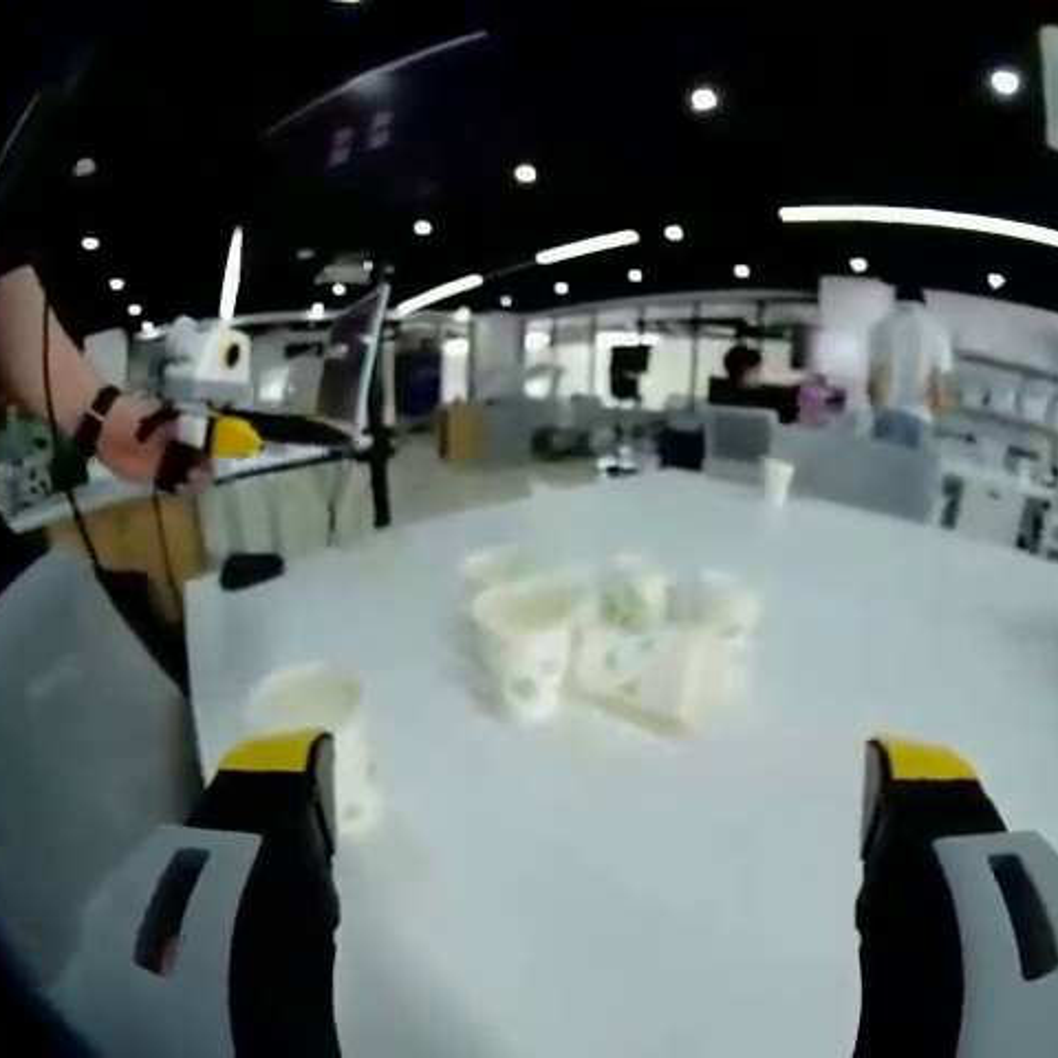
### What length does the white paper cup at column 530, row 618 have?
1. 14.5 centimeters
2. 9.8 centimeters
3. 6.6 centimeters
2. 9.8 centimeters

